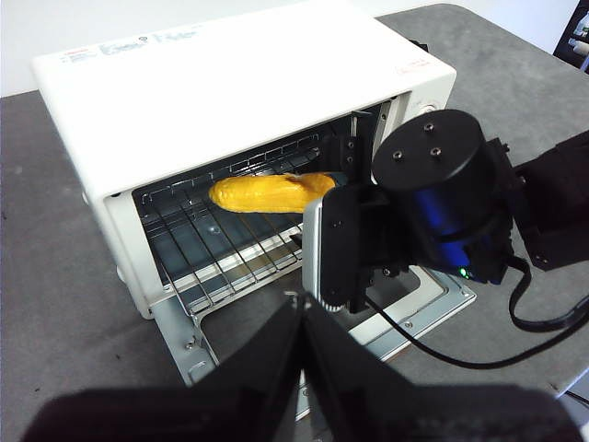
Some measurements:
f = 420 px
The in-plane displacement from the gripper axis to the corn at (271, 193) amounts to 30 millimeters to the left and 42 millimeters down.
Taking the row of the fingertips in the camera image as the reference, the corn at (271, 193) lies above it.
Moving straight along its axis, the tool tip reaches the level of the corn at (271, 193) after 272 millimeters.
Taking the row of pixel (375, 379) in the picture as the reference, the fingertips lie above it.
